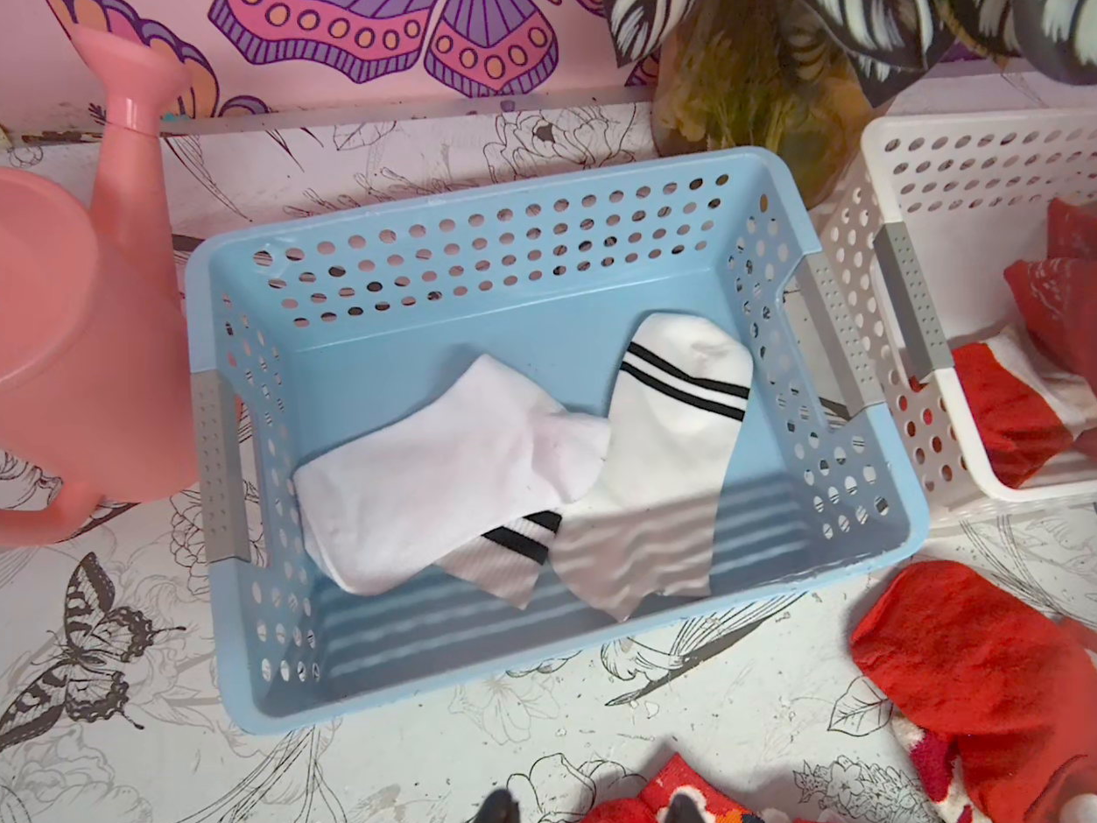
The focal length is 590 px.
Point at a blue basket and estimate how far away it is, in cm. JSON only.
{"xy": [344, 312], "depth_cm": 33.1}
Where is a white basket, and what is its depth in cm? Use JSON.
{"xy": [963, 177], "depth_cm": 36.6}
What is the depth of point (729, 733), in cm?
30.6
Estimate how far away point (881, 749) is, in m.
0.308
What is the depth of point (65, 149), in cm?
37.6
